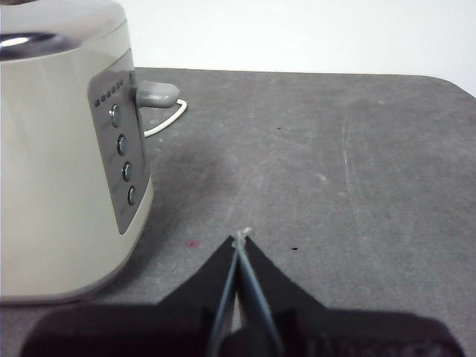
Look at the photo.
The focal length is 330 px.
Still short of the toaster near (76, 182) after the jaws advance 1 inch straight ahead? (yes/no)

Yes.

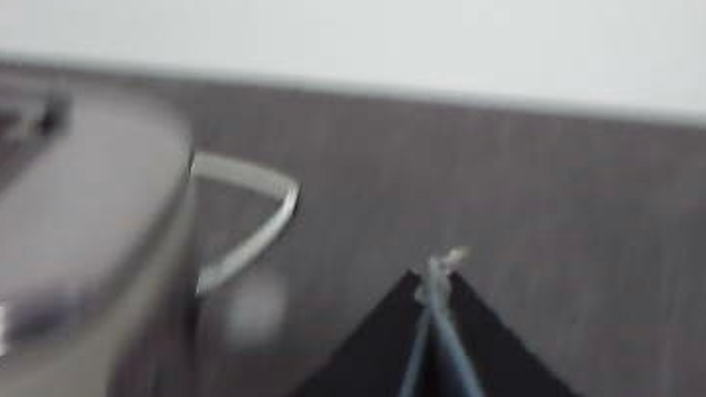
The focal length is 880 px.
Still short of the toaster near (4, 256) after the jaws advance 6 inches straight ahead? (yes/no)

No.

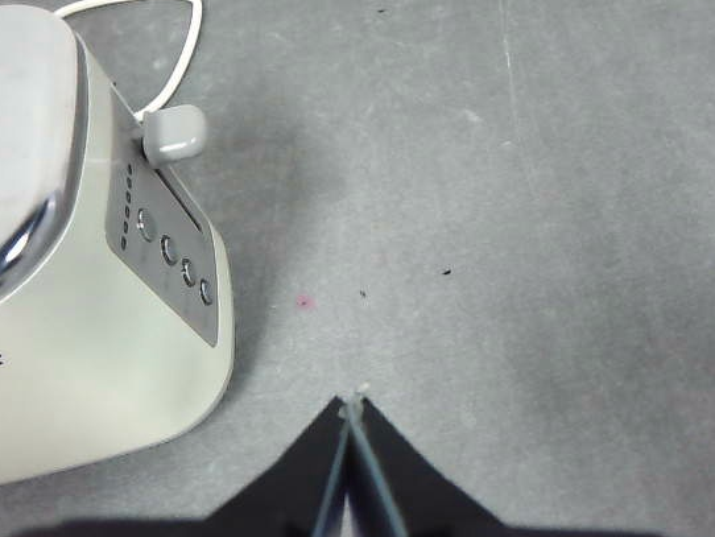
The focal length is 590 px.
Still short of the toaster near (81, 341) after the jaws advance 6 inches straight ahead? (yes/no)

No.

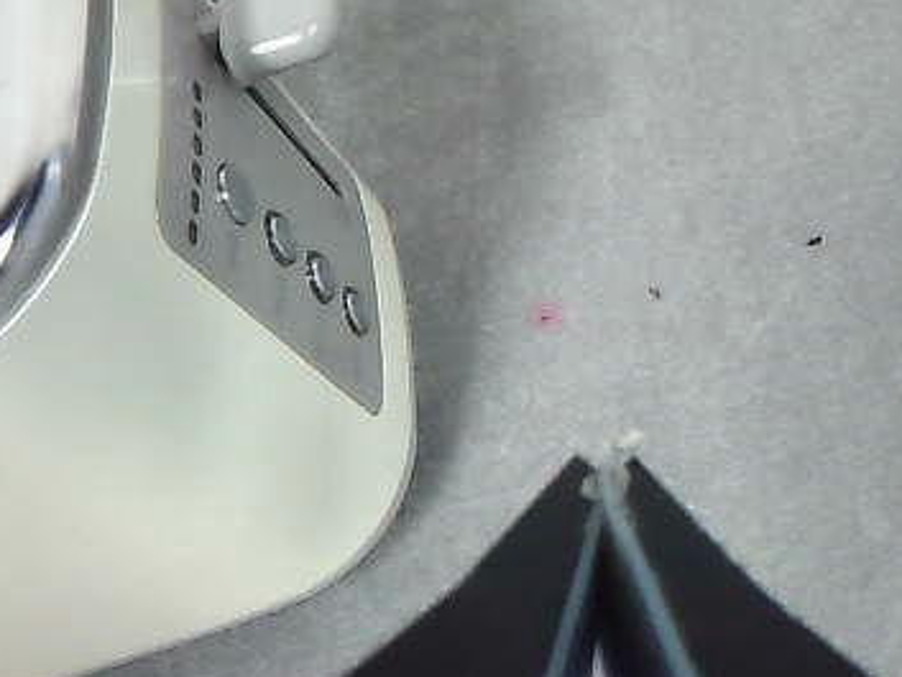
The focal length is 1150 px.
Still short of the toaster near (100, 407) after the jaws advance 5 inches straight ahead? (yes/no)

No.

